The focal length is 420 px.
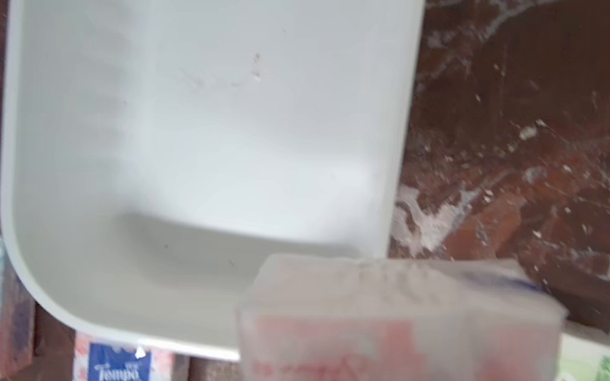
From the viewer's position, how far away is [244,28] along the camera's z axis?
0.799 ft

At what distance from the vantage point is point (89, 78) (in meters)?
0.231

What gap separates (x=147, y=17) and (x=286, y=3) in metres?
0.075

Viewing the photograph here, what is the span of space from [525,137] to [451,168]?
0.045 m

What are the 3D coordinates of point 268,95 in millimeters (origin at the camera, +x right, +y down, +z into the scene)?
(-18, -48, 244)

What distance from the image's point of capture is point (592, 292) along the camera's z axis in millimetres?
215

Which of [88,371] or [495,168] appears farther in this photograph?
[88,371]

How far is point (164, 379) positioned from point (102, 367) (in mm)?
33

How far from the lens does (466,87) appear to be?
0.741ft

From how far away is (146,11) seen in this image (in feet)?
0.828

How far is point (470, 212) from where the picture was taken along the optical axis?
22.8 cm

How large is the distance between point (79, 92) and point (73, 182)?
40mm

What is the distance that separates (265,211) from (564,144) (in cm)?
17.2

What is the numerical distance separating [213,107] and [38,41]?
3.02 inches

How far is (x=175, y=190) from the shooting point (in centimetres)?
25.8

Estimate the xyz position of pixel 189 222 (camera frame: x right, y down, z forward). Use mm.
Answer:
(-63, 18, 257)

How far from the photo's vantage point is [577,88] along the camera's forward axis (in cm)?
21.3

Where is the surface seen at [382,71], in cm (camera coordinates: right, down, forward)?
(4.3, -6.0, 22.9)

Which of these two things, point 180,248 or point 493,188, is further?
point 180,248

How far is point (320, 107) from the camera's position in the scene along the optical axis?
0.239 metres

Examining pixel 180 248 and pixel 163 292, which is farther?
pixel 180 248
